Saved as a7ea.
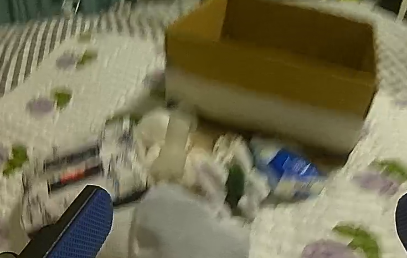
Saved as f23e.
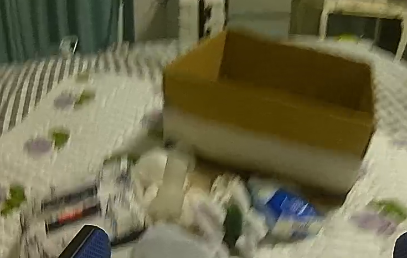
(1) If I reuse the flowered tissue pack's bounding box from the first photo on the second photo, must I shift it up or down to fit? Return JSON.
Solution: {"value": "down"}
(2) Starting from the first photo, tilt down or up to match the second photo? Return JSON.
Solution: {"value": "up"}
